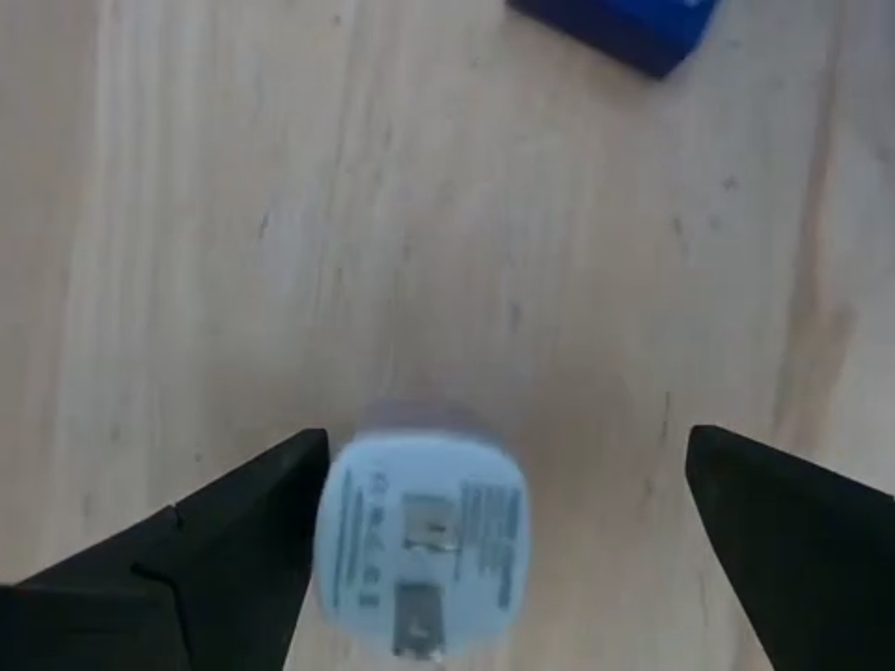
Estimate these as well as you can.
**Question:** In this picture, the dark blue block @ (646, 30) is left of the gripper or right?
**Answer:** right

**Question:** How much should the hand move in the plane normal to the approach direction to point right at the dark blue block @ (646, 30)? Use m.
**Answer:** 0.025 right, 0.071 up

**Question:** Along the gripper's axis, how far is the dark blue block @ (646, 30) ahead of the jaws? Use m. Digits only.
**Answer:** 0.023

